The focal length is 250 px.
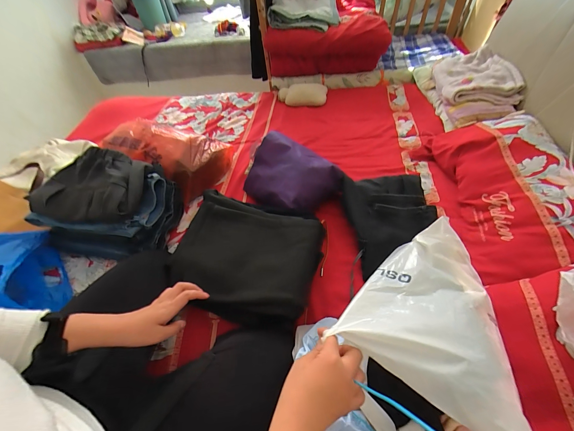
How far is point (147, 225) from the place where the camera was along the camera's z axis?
2.307 ft

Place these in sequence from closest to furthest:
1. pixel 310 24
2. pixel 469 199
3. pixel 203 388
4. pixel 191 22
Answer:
pixel 203 388, pixel 469 199, pixel 310 24, pixel 191 22

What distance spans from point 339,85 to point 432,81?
1.320 feet

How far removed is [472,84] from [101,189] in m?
1.228

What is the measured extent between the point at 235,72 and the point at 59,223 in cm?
155.0

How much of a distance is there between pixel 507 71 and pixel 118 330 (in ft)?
4.353

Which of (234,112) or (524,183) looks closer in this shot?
(524,183)

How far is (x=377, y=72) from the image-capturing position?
3.994 feet

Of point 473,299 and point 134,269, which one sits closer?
point 473,299

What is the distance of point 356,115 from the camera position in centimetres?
103.9

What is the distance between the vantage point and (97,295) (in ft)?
1.747

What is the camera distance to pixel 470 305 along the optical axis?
1.199 feet

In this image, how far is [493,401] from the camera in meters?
0.276

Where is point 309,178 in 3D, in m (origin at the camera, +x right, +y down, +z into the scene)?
(0.069, -0.112, 0.748)

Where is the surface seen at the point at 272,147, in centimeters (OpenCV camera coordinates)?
(-4.6, -21.4, 78.6)

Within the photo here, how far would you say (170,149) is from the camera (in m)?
0.837

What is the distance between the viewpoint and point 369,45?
38.71 inches

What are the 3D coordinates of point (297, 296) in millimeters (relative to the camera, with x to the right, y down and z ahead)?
(23, 172, 530)

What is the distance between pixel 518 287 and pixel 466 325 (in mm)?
326

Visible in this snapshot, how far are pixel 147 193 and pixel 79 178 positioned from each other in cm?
18.2

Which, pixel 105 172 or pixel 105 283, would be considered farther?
pixel 105 172

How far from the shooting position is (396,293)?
1.326 ft

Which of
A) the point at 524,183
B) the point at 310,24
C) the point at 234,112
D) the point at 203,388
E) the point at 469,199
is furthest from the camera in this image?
the point at 234,112
